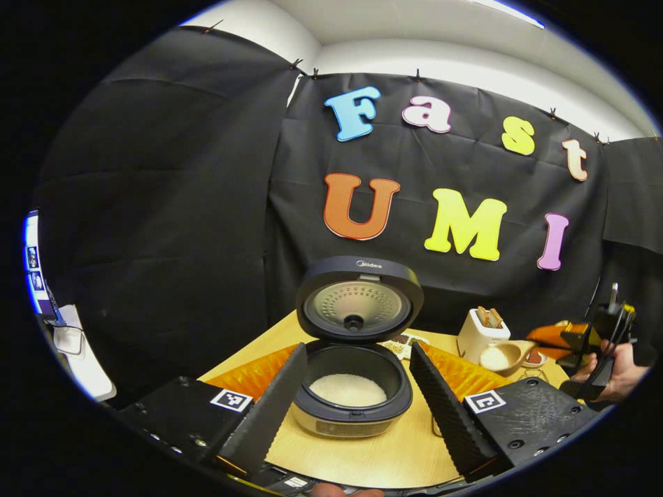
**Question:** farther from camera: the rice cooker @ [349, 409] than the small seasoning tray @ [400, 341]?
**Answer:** No.

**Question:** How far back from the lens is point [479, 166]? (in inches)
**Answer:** 27.5 inches.

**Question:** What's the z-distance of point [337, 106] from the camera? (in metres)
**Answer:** 0.818 metres.

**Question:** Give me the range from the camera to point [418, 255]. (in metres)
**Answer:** 0.830 metres.

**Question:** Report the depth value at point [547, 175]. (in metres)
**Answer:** 0.577 metres.

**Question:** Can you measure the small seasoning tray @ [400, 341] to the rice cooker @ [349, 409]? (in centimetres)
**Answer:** 46.6 centimetres.

